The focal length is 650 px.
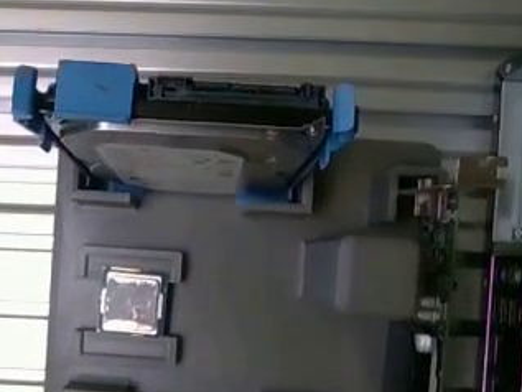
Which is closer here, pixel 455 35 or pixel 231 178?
pixel 231 178

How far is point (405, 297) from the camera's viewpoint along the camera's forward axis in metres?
0.236

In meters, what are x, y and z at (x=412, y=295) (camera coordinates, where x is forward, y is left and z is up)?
(0.237, -0.054, -0.036)

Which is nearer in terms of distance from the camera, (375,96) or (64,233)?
(64,233)

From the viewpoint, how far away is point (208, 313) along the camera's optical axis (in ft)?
1.190

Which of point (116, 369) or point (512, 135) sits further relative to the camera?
point (512, 135)

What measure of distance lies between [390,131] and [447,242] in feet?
0.340

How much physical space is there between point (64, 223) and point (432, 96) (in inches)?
8.77

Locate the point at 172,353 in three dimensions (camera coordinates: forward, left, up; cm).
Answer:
(34.8, 4.9, -8.6)

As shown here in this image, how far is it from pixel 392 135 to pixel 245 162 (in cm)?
14.6

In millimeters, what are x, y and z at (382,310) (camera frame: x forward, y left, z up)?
(236, -43, -41)

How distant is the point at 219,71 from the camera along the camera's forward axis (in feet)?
1.265

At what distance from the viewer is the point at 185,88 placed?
22.5 centimetres

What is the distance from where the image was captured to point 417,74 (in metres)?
0.396

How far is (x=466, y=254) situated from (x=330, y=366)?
103 millimetres

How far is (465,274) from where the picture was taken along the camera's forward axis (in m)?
0.388

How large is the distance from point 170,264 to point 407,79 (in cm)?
17.3

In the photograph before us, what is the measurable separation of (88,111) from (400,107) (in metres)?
0.225

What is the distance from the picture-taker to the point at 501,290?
1.196 ft

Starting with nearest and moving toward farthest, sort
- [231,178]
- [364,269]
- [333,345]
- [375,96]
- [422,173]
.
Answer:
[364,269]
[231,178]
[422,173]
[333,345]
[375,96]

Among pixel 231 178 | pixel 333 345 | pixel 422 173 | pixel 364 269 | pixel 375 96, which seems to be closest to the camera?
pixel 364 269

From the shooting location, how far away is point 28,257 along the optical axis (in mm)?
364

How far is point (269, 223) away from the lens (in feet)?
1.219
